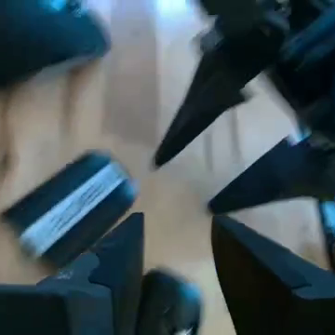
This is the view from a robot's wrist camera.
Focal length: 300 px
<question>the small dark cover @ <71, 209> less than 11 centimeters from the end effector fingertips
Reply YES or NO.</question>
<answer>YES.</answer>
